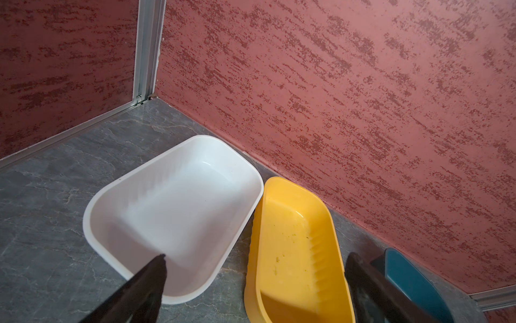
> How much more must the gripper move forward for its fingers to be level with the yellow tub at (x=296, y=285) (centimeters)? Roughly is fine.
13 cm.
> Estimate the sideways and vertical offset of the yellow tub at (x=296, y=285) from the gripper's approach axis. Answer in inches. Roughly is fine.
Right by 3 in, then down by 9 in.
